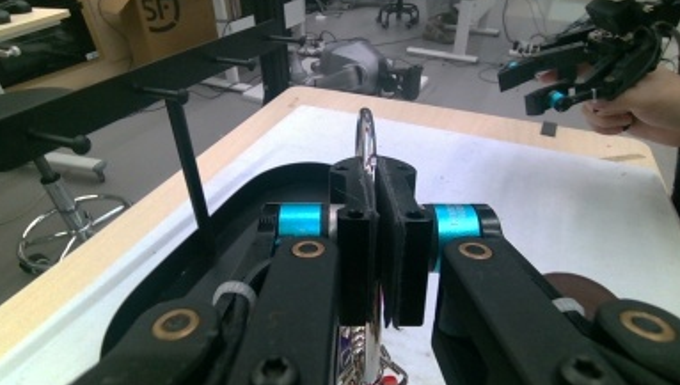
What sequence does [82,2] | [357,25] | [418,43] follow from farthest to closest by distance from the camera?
1. [357,25]
2. [418,43]
3. [82,2]

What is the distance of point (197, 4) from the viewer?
7.510ft

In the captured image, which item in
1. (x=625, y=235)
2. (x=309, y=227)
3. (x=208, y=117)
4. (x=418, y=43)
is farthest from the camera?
(x=418, y=43)

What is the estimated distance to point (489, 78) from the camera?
2339 millimetres

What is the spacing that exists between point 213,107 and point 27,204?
3.142 feet

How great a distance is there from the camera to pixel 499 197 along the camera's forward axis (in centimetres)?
43.7

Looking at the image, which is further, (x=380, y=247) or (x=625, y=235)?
(x=625, y=235)

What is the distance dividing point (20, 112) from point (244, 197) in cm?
23.8

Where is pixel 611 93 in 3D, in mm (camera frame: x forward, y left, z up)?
(342, -242, 89)

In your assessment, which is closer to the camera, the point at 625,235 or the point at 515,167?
the point at 625,235

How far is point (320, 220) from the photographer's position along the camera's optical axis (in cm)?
8.8

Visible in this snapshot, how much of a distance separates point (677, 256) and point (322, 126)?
1.424 ft

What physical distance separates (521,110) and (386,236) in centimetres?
218.8

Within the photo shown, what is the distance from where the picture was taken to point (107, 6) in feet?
7.11

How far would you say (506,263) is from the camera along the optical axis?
6.9cm

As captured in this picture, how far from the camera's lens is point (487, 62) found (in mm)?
2550

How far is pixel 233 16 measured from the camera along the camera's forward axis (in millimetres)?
2062

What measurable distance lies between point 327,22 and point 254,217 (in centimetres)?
326.9

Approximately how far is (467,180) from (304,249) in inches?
16.59

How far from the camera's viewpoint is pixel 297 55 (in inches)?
98.27

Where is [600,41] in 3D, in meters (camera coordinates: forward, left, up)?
(0.362, -0.247, 0.143)

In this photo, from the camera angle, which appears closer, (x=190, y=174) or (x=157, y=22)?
(x=190, y=174)

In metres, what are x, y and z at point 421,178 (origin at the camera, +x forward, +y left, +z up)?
(0.466, -0.098, 0.017)
